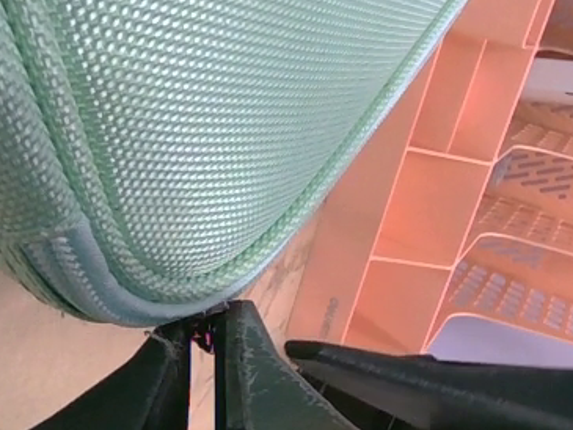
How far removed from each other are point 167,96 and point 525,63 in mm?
397

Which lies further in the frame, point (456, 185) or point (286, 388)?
point (456, 185)

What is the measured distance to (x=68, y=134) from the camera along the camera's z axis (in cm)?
7.8

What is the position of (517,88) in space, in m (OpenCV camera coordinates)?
(0.151, -0.083, 0.449)

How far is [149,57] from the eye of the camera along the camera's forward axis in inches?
3.25

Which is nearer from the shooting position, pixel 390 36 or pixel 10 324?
pixel 390 36

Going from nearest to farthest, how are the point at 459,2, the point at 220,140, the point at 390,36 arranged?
the point at 220,140, the point at 390,36, the point at 459,2

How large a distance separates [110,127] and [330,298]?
1.344 feet

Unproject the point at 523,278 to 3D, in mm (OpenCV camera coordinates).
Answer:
(245, 66, 713)

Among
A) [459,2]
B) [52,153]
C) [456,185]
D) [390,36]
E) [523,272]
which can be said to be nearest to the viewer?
[52,153]

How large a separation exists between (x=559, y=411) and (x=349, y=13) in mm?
117

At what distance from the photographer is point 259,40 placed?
0.101 m

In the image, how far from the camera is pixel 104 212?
0.089 m

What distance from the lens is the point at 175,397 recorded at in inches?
3.70

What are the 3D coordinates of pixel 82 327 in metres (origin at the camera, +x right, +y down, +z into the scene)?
(-0.081, 0.044, 0.263)

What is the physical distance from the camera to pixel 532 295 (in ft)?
2.296

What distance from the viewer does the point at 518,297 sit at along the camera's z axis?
2.257ft

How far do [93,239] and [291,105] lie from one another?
4.6 cm

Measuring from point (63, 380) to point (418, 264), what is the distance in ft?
0.948

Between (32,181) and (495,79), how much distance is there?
0.407 meters

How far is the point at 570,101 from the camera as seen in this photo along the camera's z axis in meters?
0.504

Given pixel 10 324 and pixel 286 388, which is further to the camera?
pixel 10 324

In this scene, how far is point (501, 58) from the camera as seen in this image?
434mm
